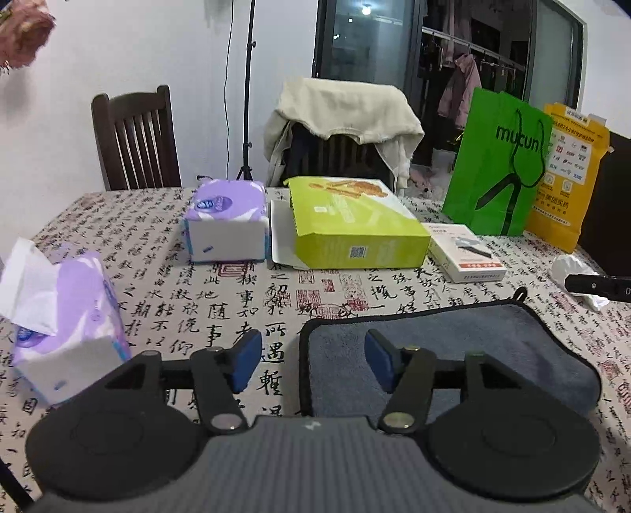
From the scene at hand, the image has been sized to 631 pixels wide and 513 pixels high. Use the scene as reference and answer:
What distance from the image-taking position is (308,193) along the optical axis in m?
0.411

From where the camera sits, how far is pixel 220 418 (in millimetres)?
59

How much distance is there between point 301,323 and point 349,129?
1.074 m

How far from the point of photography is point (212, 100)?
52.06 inches

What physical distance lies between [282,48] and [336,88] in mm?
620

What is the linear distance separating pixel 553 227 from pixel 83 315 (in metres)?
0.773

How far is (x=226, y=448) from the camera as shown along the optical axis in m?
0.049

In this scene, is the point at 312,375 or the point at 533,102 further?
the point at 533,102

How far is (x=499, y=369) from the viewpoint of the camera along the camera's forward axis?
7.7 centimetres

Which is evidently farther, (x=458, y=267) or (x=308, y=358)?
(x=458, y=267)

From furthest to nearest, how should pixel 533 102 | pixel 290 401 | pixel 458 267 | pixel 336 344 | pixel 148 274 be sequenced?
pixel 533 102 > pixel 458 267 > pixel 148 274 > pixel 336 344 > pixel 290 401

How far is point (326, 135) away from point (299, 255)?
0.926 meters

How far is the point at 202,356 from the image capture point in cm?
8.9

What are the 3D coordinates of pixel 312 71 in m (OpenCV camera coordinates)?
(-0.008, -1.152, 1.509)

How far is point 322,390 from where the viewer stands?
0.200 meters

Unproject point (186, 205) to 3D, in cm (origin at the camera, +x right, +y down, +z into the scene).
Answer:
(-22.6, -10.2, 48.4)

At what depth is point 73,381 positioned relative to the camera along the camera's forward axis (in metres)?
0.160

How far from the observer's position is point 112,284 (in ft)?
0.951

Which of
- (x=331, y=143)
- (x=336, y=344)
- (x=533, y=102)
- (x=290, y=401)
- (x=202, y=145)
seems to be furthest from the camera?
(x=533, y=102)

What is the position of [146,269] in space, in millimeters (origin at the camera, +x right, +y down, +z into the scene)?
(-208, 8, 324)

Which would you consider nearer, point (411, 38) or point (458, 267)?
point (458, 267)

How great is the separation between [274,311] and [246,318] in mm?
29

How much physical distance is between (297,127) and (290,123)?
3.7cm
